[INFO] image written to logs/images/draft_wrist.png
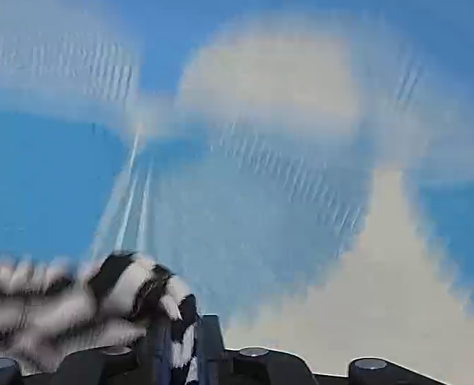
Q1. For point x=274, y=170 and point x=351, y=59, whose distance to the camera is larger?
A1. point x=351, y=59

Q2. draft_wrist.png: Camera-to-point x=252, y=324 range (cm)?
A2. approx. 22.4 centimetres

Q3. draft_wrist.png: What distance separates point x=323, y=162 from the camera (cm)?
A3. approx. 31.1 centimetres

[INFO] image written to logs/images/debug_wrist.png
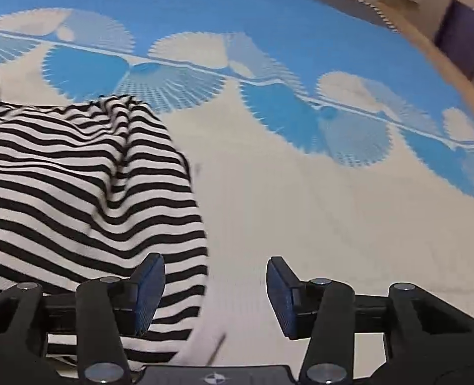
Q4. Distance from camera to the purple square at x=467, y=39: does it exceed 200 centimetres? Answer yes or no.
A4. no

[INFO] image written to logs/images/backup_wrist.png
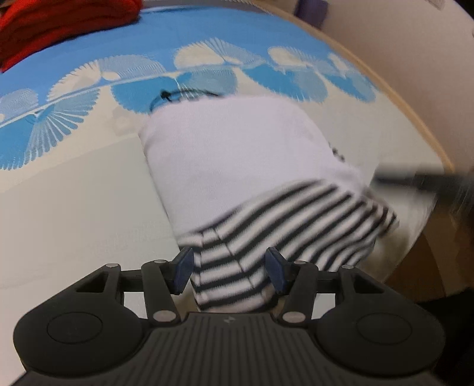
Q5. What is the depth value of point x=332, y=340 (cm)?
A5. approx. 4.7 centimetres

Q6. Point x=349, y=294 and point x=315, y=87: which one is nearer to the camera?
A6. point x=349, y=294

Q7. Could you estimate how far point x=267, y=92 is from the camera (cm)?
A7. approx. 42.3 centimetres

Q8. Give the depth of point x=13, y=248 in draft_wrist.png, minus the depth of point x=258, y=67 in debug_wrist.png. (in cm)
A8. -38.8 centimetres

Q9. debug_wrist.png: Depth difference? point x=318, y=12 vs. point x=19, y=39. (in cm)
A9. approx. 50.3 centimetres

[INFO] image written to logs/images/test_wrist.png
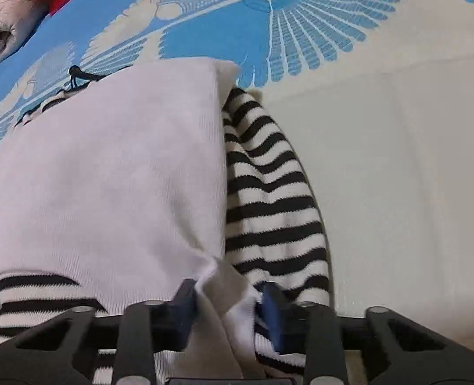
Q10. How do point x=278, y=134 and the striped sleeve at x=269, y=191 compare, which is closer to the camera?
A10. the striped sleeve at x=269, y=191

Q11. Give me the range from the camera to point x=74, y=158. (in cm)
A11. approx. 16.6 centimetres

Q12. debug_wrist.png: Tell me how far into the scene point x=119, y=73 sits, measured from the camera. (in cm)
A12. approx. 49.2 centimetres

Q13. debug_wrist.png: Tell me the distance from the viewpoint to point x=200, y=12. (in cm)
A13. approx. 73.8 centimetres

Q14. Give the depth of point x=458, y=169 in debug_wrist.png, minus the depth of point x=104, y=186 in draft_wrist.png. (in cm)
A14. 31.2 centimetres

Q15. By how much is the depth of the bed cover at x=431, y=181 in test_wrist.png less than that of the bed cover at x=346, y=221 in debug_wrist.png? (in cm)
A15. 24.6 centimetres

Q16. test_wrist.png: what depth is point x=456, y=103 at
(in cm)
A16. approx. 16.8 centimetres

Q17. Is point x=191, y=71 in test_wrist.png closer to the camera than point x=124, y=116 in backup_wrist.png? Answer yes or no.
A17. yes

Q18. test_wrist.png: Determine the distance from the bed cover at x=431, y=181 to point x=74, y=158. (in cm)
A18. approx. 19.6 centimetres

